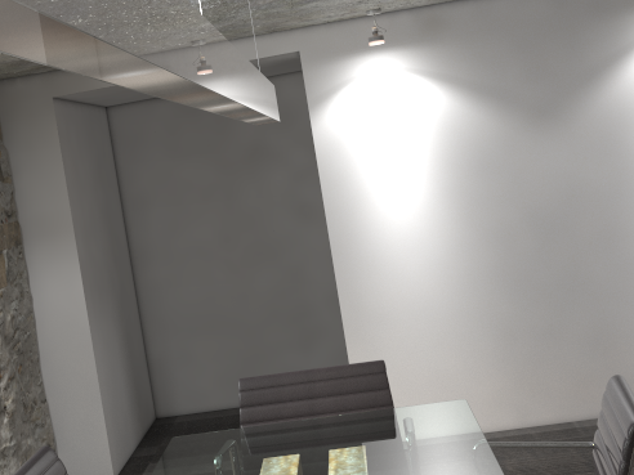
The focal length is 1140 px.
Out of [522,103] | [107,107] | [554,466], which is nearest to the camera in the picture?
[554,466]

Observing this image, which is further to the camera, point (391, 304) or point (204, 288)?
point (204, 288)

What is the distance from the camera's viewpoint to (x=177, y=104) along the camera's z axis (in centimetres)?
712

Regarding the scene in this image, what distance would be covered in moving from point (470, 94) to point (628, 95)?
75 centimetres

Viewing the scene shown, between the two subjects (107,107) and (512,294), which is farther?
(107,107)

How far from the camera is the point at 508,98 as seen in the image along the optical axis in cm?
573

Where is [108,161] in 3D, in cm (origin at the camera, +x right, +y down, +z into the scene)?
(-129, -47, 698)

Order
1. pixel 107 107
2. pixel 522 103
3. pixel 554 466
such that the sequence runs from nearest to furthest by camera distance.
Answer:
1. pixel 554 466
2. pixel 522 103
3. pixel 107 107

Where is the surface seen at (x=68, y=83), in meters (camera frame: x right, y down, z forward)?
(-1.27, -0.79, 5.76)

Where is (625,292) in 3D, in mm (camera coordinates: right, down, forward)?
(1500, 267, 5795)

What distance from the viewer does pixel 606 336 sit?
5812 millimetres

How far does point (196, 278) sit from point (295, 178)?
89 cm

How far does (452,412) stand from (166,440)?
354 centimetres

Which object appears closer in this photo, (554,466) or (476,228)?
(554,466)

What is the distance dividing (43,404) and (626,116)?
325 centimetres

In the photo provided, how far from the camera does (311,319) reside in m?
7.21

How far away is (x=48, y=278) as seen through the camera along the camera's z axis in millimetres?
5844

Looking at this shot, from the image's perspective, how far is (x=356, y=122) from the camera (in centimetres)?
575

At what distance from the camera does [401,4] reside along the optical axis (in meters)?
5.47

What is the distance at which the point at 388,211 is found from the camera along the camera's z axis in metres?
5.78

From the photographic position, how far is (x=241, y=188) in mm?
7158

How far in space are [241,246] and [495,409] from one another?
206cm

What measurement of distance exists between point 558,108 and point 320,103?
1164mm
